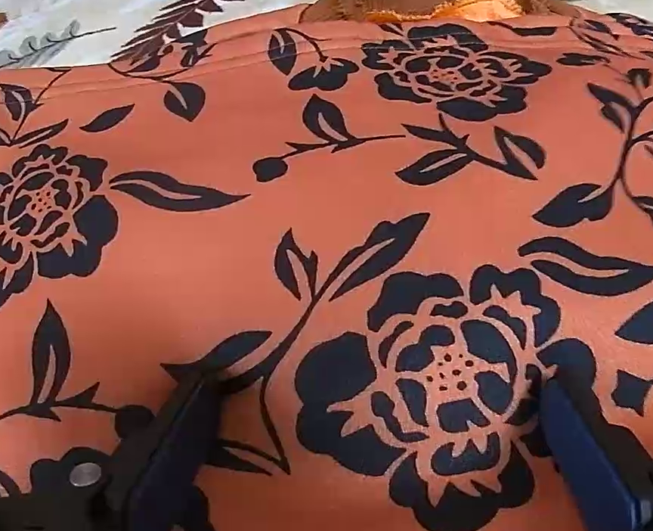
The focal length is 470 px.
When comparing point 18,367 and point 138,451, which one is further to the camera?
point 18,367

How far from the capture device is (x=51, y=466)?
0.100m

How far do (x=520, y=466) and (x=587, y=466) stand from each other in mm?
18

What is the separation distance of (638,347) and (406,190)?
79mm

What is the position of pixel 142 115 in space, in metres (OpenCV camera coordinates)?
(-0.077, -0.061, 0.175)

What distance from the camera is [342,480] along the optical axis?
93 mm

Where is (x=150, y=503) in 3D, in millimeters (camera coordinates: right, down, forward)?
(-33, 43, 73)

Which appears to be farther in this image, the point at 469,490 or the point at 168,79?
the point at 168,79

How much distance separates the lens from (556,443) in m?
0.087

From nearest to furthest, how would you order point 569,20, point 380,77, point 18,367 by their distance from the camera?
point 18,367 → point 380,77 → point 569,20

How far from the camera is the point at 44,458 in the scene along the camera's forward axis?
3.96 inches

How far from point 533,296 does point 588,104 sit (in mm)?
91

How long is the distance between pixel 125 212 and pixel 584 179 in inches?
5.84

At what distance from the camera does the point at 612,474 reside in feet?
0.215

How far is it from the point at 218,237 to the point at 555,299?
0.309 feet

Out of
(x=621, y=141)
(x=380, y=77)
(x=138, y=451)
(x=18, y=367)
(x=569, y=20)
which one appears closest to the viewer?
(x=138, y=451)

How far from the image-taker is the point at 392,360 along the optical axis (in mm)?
106

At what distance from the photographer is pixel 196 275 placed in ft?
0.410

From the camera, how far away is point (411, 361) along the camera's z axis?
0.105m

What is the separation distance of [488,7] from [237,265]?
0.203 meters

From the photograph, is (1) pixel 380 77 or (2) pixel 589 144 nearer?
(2) pixel 589 144

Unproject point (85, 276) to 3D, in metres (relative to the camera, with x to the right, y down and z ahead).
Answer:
(-0.074, 0.004, 0.129)

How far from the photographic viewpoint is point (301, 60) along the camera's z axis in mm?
183
